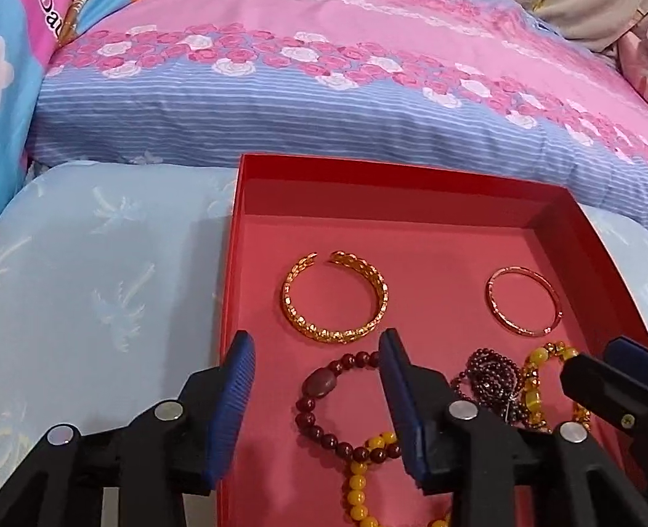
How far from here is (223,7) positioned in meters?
0.394

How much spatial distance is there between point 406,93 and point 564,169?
18.4 centimetres

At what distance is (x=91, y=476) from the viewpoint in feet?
0.207

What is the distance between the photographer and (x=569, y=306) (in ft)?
0.761

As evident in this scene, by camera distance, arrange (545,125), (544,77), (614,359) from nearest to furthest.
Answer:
(614,359)
(545,125)
(544,77)

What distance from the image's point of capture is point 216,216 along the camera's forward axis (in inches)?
9.29

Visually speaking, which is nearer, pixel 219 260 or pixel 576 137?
pixel 219 260

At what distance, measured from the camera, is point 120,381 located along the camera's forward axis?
0.161m

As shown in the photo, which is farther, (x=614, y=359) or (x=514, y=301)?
(x=514, y=301)

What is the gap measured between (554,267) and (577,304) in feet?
0.122

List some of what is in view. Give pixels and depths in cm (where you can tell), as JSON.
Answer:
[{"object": "woven gold open cuff", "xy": [334, 299], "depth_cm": 21.0}, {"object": "dark red beaded bracelet", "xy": [315, 413]}, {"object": "yellow beaded bracelet", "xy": [376, 518]}]

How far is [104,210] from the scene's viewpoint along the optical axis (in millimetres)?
223

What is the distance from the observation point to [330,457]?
157 millimetres

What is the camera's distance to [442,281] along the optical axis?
0.752 ft

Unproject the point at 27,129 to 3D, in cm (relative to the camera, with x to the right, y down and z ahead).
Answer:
(-25.5, -11.1, 23.7)

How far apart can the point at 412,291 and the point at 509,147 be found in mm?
194

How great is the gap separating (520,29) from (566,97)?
403mm

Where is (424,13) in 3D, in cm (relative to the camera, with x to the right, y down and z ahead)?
(17.9, -43.1, 54.0)
